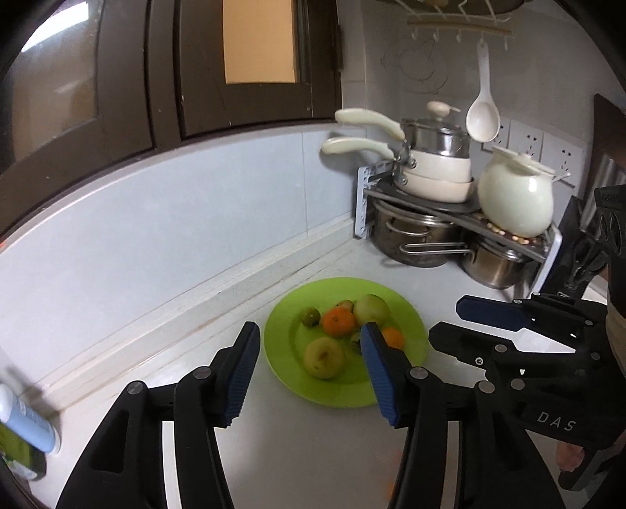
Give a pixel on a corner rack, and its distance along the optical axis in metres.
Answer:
[467,224], 0.332 metres

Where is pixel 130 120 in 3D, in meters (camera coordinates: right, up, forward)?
(-0.241, 0.194, 0.206)

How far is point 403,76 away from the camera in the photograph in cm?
36.0

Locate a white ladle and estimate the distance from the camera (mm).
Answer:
(484, 117), 289 mm

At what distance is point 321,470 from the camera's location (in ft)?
0.575

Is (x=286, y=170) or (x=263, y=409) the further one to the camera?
(x=286, y=170)

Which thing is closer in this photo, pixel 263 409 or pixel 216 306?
pixel 263 409

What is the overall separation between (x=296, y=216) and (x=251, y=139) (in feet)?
0.530

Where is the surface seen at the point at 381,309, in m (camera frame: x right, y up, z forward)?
(0.092, -0.058, 0.301)

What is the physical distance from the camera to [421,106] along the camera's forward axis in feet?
1.302

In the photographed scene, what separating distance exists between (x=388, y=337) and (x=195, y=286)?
276 millimetres

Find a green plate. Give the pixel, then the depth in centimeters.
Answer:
(409, 313), 32.5 centimeters

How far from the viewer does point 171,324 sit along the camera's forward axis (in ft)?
0.971

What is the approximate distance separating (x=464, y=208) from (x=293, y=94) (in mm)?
375

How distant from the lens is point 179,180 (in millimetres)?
247

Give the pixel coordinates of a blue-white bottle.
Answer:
(22, 418)

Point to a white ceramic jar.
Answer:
(515, 198)

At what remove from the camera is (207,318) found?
34.2cm

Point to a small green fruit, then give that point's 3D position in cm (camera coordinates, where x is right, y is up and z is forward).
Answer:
(310, 315), at (-0.1, -6.8, 32.4)

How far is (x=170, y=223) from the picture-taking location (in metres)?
0.261

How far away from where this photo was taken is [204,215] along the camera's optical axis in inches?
11.51

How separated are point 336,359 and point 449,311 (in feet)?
0.736
